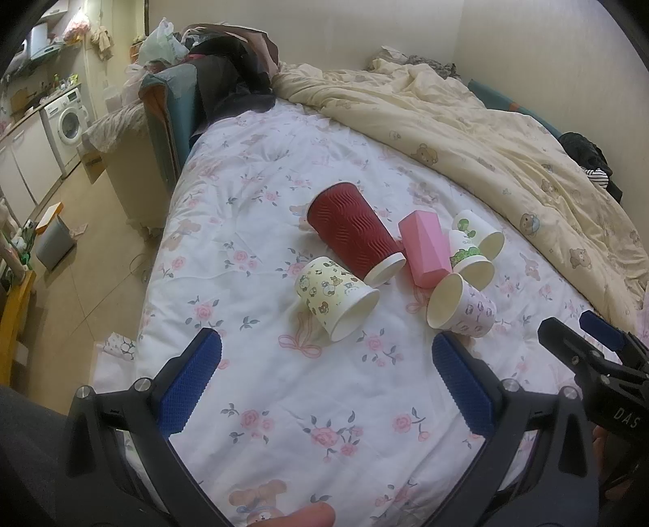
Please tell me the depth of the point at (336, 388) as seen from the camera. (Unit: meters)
0.23 m.
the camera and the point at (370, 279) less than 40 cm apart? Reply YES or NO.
YES.
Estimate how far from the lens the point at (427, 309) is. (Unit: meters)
0.30 m.
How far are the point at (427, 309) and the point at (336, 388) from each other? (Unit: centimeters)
15 cm.
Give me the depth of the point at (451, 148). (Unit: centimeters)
49 cm.
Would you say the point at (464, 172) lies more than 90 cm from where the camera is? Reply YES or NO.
NO.
